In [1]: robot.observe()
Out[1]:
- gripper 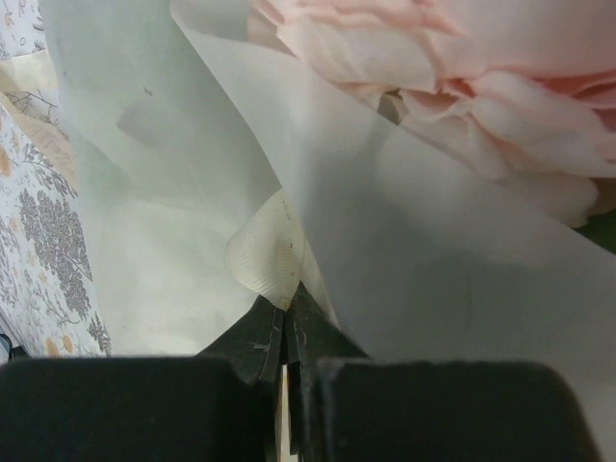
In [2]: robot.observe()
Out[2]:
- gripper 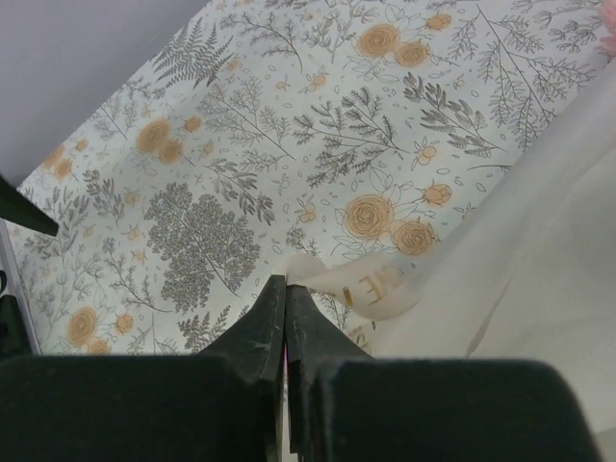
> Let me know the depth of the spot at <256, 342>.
I'd say 0.086 metres.
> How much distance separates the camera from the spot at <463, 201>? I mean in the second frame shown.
The camera is 0.315 metres from the spot at <463, 201>.
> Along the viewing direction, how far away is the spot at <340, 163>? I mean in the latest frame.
0.366 metres, roughly.
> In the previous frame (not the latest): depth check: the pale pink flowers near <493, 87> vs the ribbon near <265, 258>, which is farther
The ribbon sits farther back.
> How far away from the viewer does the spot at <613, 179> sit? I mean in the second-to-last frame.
0.104 metres or so.
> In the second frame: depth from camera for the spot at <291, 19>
Somewhere near 0.457 metres.
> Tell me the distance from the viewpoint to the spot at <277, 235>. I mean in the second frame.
I'd say 0.362 metres.
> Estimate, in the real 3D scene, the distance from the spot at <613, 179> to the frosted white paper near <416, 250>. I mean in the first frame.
It's about 0.053 metres.
